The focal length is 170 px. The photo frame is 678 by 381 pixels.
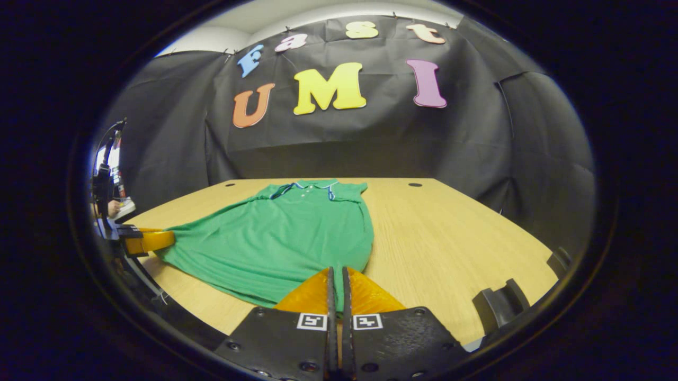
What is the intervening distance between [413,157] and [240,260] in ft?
2.353

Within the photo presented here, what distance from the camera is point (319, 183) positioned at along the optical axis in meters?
0.619

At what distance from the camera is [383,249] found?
22.9 cm

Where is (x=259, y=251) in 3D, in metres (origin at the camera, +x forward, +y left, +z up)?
(0.223, 0.121, -0.097)

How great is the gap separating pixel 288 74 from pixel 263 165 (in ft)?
1.967

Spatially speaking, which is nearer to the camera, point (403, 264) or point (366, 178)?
point (403, 264)

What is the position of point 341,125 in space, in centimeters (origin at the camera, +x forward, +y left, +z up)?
(65.9, -0.7, 33.1)

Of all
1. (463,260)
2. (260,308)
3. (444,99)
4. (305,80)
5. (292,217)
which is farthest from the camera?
(305,80)

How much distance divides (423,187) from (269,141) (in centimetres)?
73.0

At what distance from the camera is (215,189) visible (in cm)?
62.8

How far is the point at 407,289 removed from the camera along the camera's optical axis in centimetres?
14.6

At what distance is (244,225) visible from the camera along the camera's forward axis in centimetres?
29.9

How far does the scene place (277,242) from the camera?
9.64 inches

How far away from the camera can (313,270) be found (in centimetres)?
18.5

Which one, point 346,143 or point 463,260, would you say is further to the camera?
point 346,143

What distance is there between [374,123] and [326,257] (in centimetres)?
61.0

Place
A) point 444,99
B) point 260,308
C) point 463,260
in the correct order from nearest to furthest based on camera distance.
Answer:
1. point 260,308
2. point 463,260
3. point 444,99

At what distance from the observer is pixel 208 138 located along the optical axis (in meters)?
0.798

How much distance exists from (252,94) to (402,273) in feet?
3.704

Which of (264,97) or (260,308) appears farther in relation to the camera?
(264,97)

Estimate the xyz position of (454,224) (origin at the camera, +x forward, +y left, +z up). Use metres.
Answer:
(0.273, -0.225, -0.066)

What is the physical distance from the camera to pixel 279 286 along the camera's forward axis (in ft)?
0.503

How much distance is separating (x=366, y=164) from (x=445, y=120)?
0.433 meters
